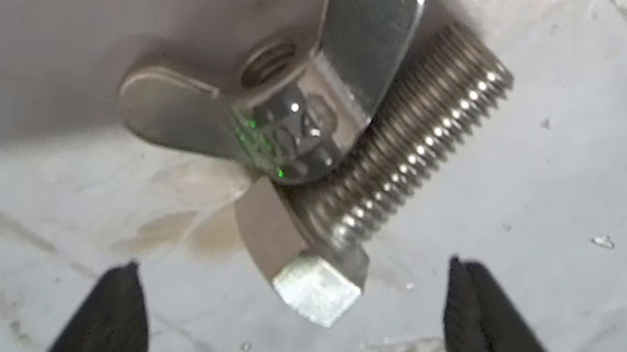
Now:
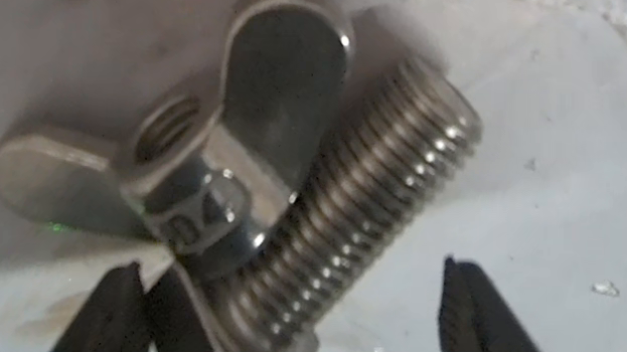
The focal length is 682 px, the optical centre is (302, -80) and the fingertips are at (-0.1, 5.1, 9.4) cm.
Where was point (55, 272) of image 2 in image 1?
[152, 194]
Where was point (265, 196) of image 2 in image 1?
[346, 119]
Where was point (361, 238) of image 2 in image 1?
[416, 160]
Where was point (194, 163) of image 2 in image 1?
[291, 89]
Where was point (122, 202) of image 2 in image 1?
[229, 120]
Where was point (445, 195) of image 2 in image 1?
[480, 136]
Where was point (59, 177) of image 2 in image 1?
[176, 102]
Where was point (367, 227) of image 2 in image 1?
[422, 151]
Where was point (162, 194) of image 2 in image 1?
[267, 110]
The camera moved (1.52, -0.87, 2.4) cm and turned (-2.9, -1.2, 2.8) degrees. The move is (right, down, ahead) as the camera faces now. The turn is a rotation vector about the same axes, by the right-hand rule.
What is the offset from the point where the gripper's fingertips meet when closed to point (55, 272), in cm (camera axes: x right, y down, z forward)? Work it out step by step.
Match in image 1: (152, 194)
Lens distortion: small
Without the rotation = (152, 194) rotated by (2.9, 1.2, -2.8) degrees = (182, 160)
Shift in x = 182 − 55 = 127 px
Pixels from centre = 182 − 302 = -120 px
Depth = (focal length × move right − pixels from centre × move ahead) ÷ shift = (682 × 1.52 − (-120) × 2.4) ÷ 127 = (1036.64 − (-288)) ÷ 127 = 1324.64 ÷ 127 = 10.4 cm
Right of the camera ≈ -3.8 cm
Down from the camera ≈ 5.0 cm
Offset = (right, down, depth) − fingertips = (-3.8, 5.0, 10.4) − (-0.1, 5.1, 9.4) = (-3.7, -0.1, 1.0) cm
Between the fingers? maybe
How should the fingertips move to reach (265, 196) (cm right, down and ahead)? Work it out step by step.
Match in image 1: (346, 119)
Lens distortion: small
Without the rotation = (346, 119) rotated by (2.9, 1.2, -2.8) degrees = (368, 80)
Shift in y = 80 − 196 = -116 px
Pixels from centre = 80 − (-80) = 160 px
Depth = (focal length × move down − pixels from centre × move ahead) ÷ shift = (682 × (-0.87) − 160 × 2.4) ÷ (-116) = (-593.34 − 384) ÷ (-116) = -977.34 ÷ (-116) = 8.4 cm
Right of the camera ≈ -0.5 cm
Down from the camera ≈ 3.2 cm
Offset = (right, down, depth) − fingertips = (-0.5, 3.2, 8.4) − (-0.1, 5.1, 9.4) = (-0.4, -1.9, -1.0) cm
Between the fingers? no
